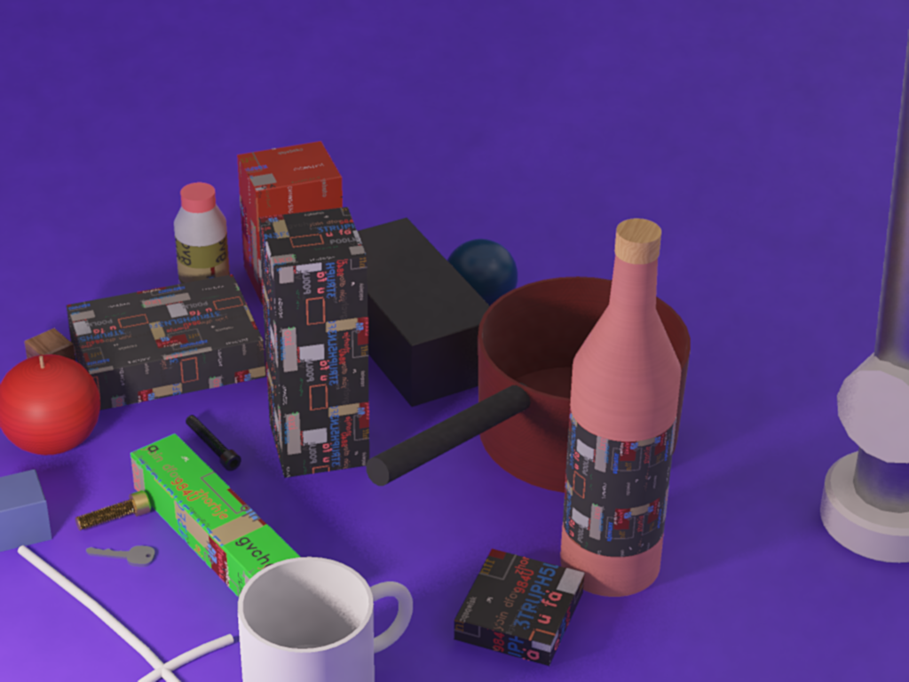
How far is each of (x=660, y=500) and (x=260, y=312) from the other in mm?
478

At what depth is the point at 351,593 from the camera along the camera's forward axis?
1.330 m

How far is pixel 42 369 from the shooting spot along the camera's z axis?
151.4 centimetres

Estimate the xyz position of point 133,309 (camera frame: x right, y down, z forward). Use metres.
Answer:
(-0.276, -0.027, 1.642)

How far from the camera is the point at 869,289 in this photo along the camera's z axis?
5.756 ft

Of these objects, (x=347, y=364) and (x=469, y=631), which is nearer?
(x=469, y=631)

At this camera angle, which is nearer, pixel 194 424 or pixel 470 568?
pixel 470 568

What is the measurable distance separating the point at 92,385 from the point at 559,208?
536 millimetres

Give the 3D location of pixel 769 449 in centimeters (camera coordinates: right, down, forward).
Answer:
(25.8, 8.9, 156.7)

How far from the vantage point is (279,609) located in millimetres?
1347

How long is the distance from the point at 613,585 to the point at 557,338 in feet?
0.917

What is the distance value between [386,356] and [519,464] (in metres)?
0.172

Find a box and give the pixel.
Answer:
[420,314]

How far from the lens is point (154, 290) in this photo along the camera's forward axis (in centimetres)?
166.5

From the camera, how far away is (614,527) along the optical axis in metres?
1.385

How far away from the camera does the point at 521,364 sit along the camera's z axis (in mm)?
1627

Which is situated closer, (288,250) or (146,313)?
(288,250)

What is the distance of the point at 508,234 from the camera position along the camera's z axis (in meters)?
1.819
